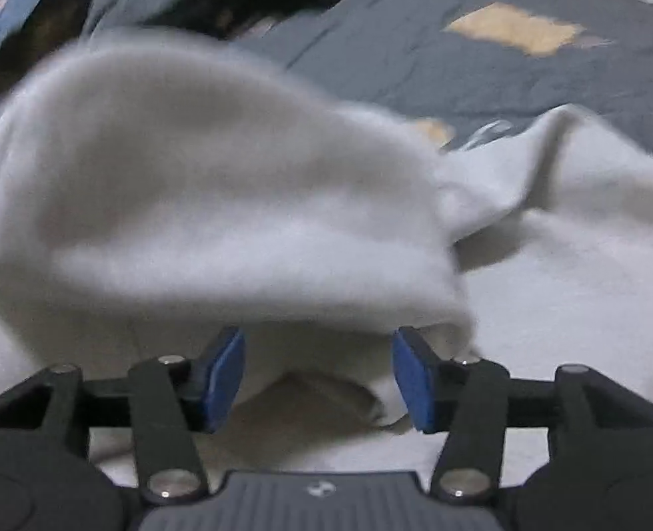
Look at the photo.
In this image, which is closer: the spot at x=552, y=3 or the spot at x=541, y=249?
The spot at x=541, y=249
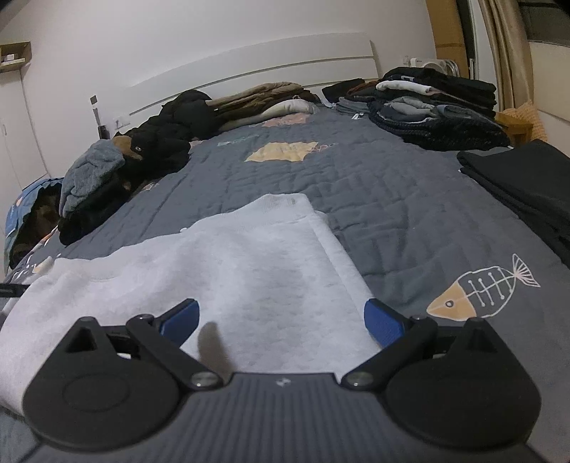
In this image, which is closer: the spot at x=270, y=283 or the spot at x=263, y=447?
The spot at x=263, y=447
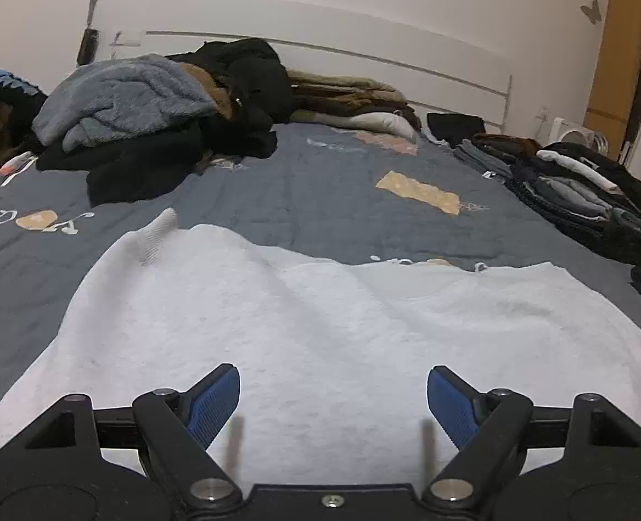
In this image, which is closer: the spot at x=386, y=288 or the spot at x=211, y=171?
The spot at x=386, y=288
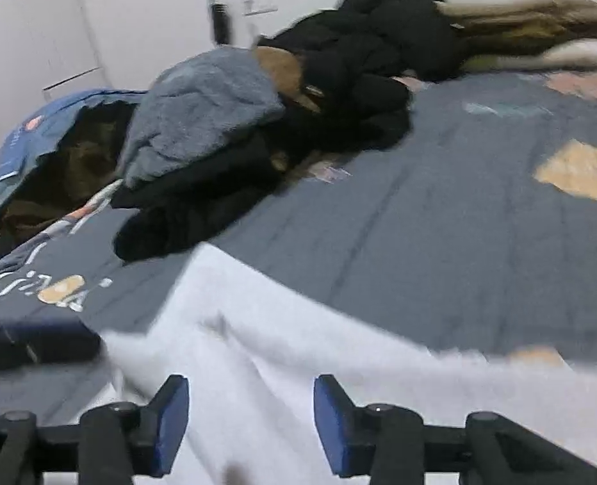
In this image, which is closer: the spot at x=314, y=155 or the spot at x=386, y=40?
The spot at x=314, y=155
